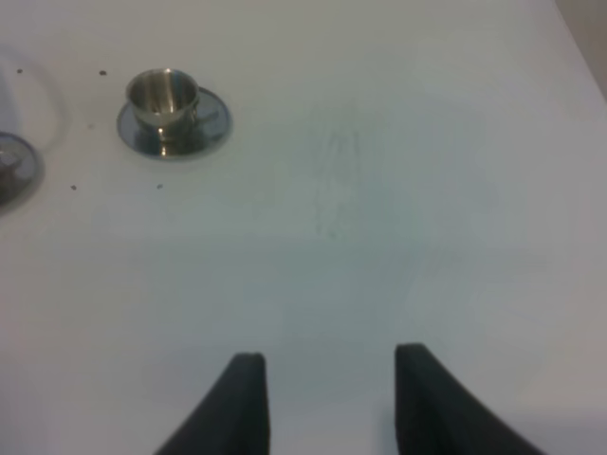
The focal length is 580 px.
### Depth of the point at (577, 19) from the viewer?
Seen from the camera, the point at (577, 19) lies at a depth of 64.5 centimetres.

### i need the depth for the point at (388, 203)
Judging by eye, the point at (388, 203) is 47.4 centimetres from the camera.

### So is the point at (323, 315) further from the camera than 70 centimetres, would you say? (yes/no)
No

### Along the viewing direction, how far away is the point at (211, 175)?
From where the picture was taken, the point at (211, 175) is about 48.5 centimetres away.

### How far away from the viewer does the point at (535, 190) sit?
From where the picture was taken, the point at (535, 190) is about 49.2 centimetres away.

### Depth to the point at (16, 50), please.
Measured from the camera, the point at (16, 50) is 57.3 centimetres away.

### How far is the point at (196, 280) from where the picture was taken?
The depth at the point at (196, 280) is 42.0 centimetres.

